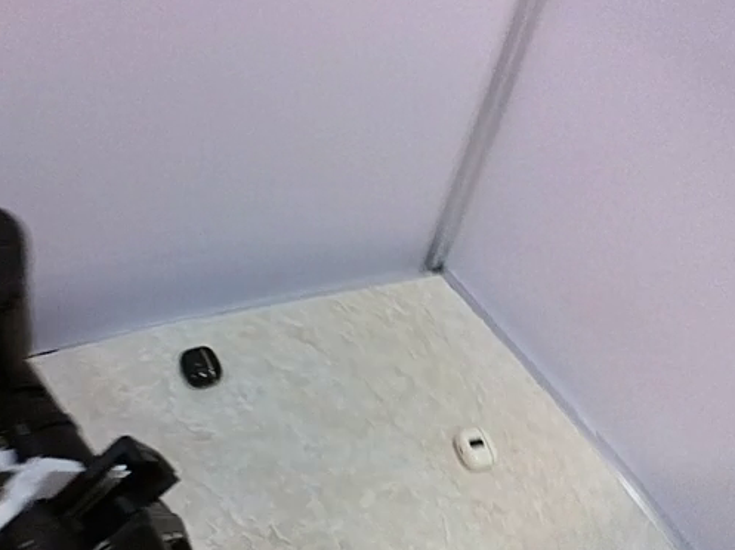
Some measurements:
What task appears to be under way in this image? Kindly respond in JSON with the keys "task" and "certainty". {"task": "possibly handling the small objects on the surface with a robot or gripper", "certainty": "low"}
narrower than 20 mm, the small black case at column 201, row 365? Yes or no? no
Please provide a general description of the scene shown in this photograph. The photograph shows the corner of a light, textured surface enclosed by two pale, plain panels that meet at a grey vertical strip. A small, rounded black object and a small, rounded cream object with a dark mark rest apart on the surface. Dark equipment, apparently part of a robot or gripper, is visible along the left edge.
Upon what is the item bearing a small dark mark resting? It is resting on the light, textured surface.
